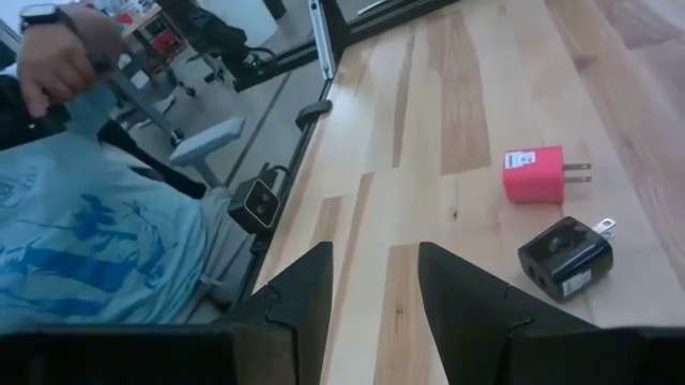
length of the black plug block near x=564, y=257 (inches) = 2.4
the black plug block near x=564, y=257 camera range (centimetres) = 19.8
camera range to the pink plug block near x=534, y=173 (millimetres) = 245
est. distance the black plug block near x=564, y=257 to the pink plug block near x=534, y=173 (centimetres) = 7.0
